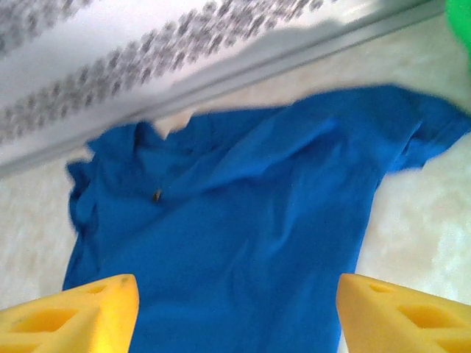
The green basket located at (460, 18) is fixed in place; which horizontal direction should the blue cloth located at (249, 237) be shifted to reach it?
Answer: right
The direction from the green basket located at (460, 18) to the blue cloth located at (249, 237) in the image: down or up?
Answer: down
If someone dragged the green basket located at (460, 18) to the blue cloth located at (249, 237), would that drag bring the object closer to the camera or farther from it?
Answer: farther
